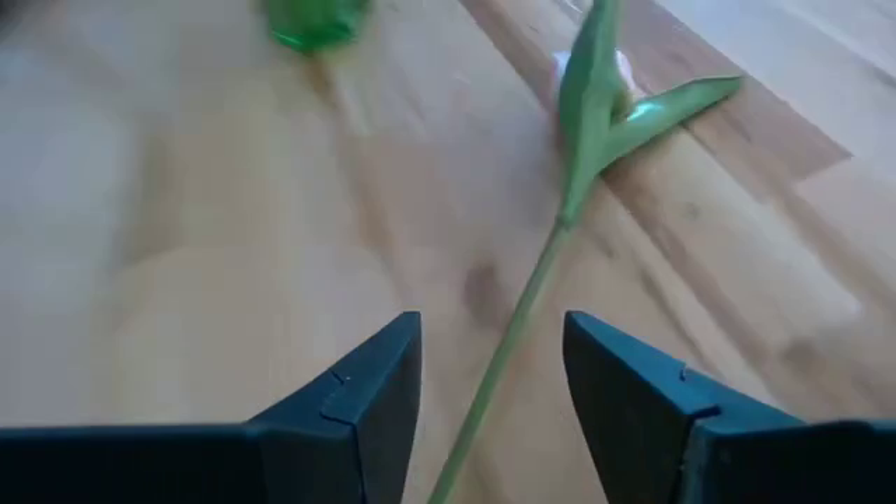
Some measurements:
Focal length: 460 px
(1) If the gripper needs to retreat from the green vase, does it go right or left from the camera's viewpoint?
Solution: right
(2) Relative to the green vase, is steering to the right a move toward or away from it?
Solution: away from
